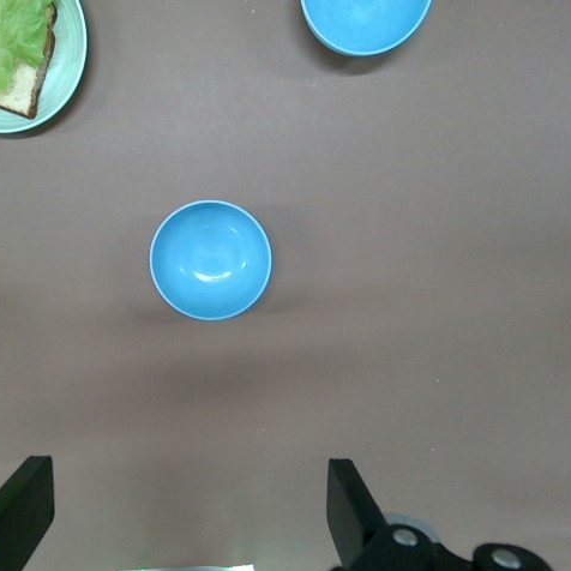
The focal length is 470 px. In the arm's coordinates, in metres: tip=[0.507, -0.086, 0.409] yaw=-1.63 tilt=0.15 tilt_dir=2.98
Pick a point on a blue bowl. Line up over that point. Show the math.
Blue bowl: pixel (211, 251)
Going straight down, the gripper lands at: (218, 267)
Gap right in the picture ≈ -0.007 m
Gap up in the picture ≈ 0.020 m
Picture right, in the arm's axes = (cos(yaw), sin(yaw)) = (cos(-1.63), sin(-1.63)) = (-0.059, -0.998)
Picture up, in the arm's axes = (-sin(yaw), cos(yaw)) = (0.998, -0.059)
Move = gap right × picture right + gap up × picture up = -0.007 × (-0.059, -0.998) + 0.020 × (0.998, -0.059) = (0.020, 0.006) m
New position = tip + move = (0.507, -0.086) + (0.020, 0.006) = (0.527, -0.080) m
Distance to move = √(0.020² + 0.006²) = 0.021 m
Lined up already (within 0.02 m)? 0.021 ≥ 0.02, so no
